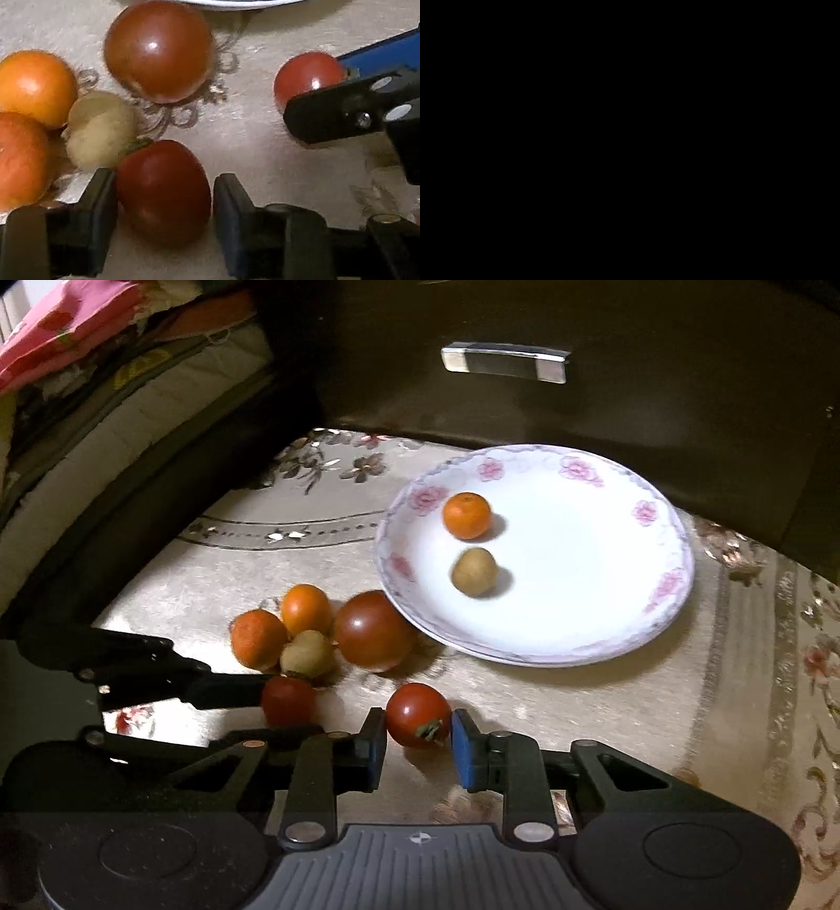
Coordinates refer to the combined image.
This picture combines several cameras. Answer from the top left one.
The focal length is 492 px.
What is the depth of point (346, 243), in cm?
9.2
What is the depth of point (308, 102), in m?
0.148
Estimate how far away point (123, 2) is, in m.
0.234
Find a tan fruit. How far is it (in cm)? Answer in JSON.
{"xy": [101, 130], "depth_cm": 16.4}
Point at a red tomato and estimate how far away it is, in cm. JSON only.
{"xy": [162, 192], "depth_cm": 13.6}
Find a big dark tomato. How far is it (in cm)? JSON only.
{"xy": [160, 50], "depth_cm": 17.5}
